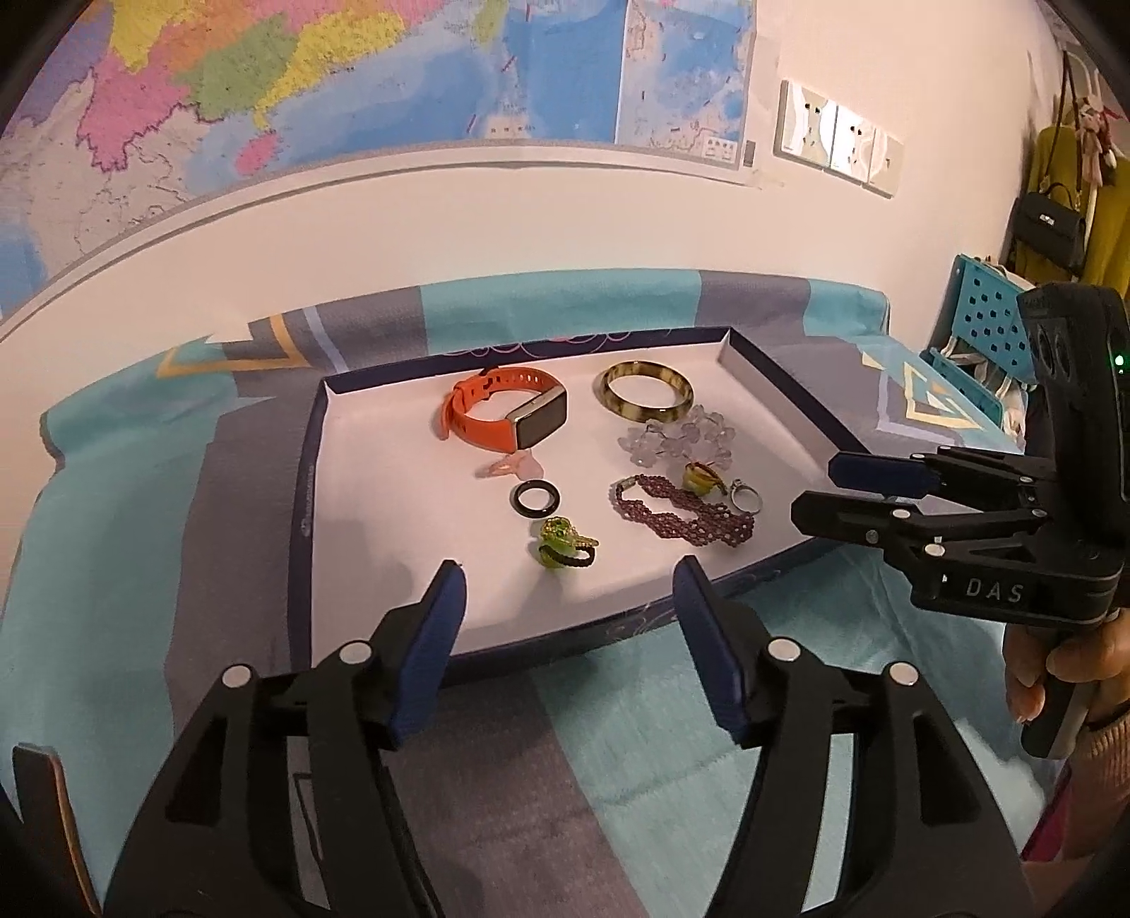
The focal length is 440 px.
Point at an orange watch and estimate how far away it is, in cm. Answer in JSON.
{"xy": [531, 422], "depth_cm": 22.7}
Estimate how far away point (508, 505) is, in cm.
20.7
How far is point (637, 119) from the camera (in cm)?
27.3
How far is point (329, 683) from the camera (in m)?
0.062
